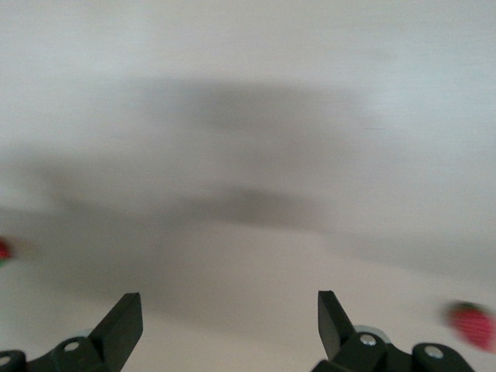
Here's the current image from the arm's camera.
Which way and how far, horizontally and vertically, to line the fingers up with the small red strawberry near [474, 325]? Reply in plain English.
Slide 19.6 cm right and 6.2 cm down.
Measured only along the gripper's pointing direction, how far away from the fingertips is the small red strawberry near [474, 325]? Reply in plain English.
Approx. 7.1 cm.
